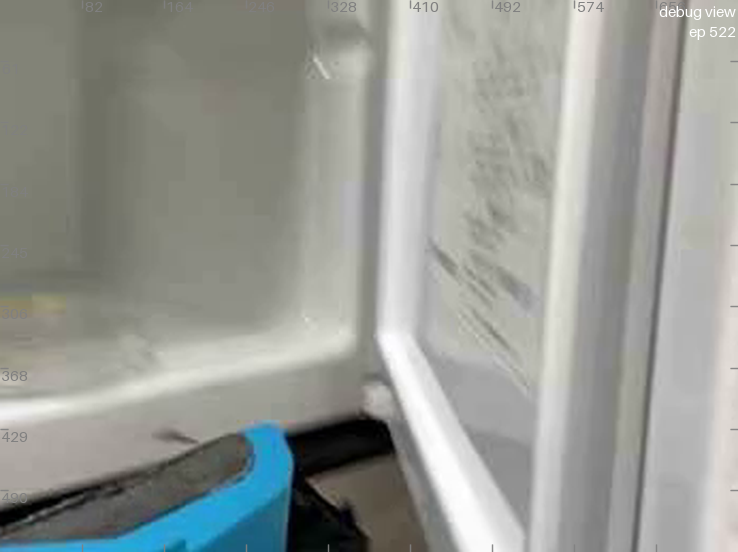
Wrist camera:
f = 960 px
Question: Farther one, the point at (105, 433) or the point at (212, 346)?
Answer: point at (212, 346)

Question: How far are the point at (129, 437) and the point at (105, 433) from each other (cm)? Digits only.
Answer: 1.1

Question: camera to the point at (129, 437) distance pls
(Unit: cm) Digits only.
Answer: 35.2

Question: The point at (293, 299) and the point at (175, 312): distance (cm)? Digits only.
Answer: 8.0

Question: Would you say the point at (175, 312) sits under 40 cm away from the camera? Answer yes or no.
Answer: no

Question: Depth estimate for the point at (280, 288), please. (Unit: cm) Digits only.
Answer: 47.0

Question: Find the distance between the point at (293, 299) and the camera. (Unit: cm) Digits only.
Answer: 46.5

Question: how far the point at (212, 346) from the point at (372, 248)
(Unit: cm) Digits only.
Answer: 8.7

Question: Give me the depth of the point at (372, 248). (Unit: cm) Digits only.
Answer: 43.9

